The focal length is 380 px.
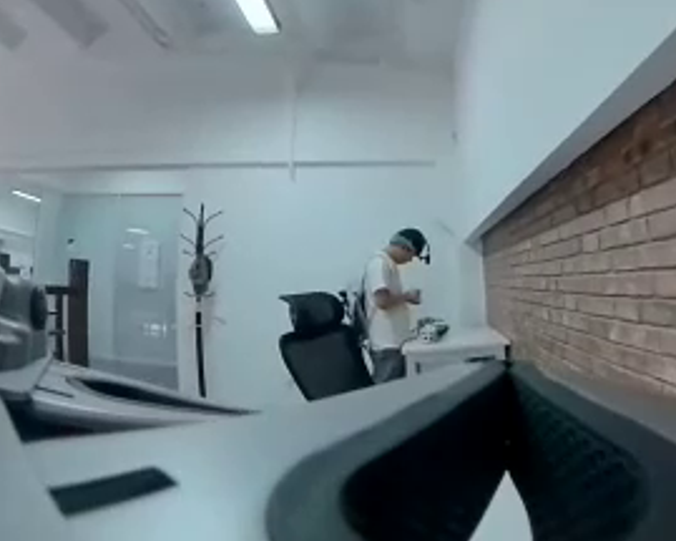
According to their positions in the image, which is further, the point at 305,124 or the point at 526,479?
the point at 305,124

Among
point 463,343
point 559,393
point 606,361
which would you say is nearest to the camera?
point 559,393

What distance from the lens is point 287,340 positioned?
1454 mm

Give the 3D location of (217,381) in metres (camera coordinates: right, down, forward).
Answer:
(-1.028, 0.922, 3.457)

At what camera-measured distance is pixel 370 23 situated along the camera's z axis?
2825 millimetres

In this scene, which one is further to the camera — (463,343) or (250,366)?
(250,366)

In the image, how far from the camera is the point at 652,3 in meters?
0.304

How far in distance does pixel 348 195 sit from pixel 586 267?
2.536 meters

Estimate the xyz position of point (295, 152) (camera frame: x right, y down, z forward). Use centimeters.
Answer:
(-41.1, -101.2, 341.6)

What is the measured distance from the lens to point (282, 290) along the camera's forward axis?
11.061 feet

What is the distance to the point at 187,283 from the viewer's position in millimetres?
3556

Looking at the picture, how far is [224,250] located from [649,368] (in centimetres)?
330.5

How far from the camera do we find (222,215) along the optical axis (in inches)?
138.79

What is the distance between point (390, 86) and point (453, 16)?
924mm

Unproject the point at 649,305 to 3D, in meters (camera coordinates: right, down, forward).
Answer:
(0.618, 0.109, 0.615)

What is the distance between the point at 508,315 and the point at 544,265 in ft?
2.711

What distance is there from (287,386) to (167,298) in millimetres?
1318

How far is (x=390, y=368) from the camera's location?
237.5 cm

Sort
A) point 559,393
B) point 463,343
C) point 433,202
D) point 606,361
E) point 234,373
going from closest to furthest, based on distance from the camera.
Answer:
point 559,393, point 606,361, point 463,343, point 433,202, point 234,373

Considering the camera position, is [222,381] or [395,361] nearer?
[395,361]

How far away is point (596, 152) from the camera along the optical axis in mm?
784

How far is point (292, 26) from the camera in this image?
3.035 meters

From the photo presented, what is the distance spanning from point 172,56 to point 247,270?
2390mm
